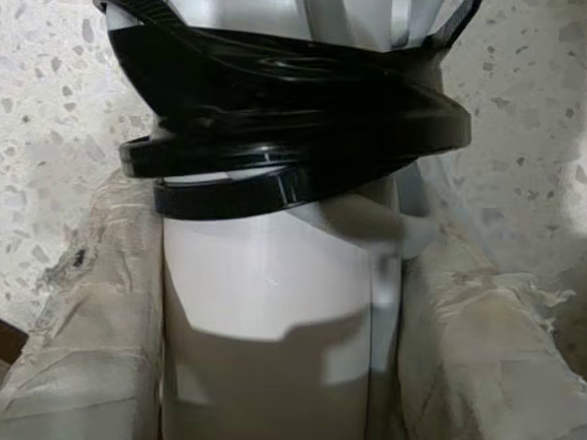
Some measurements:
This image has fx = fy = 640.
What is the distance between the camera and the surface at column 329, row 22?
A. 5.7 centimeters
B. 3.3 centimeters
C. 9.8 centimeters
C.
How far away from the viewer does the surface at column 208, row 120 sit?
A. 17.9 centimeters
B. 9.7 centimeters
B.
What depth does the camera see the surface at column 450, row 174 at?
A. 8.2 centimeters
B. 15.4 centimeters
B.
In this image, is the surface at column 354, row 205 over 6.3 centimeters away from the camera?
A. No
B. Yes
B.
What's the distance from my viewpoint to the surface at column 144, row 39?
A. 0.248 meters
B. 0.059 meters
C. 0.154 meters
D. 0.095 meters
D.
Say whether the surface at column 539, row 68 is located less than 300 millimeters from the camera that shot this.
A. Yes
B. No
A.
